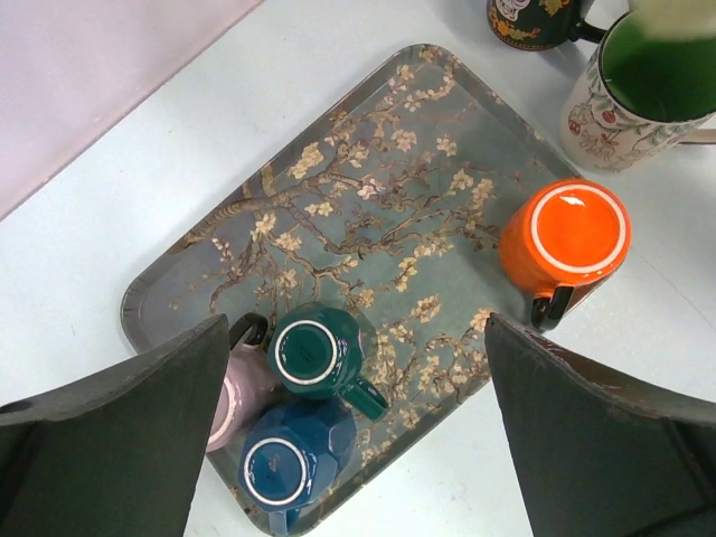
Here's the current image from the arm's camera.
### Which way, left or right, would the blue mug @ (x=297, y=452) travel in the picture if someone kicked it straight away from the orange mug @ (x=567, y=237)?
Left

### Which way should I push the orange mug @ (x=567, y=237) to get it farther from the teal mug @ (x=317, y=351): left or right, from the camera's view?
Right

